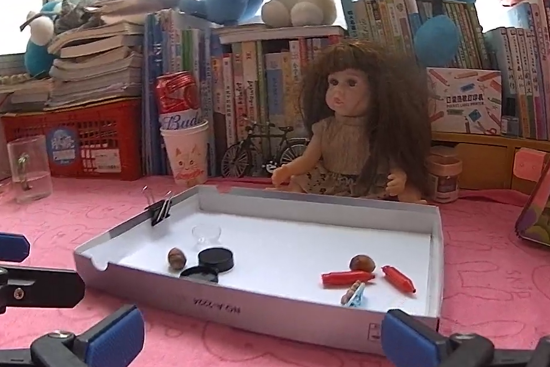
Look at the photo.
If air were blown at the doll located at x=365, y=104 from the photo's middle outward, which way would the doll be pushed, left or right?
Right

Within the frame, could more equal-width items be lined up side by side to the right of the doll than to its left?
No

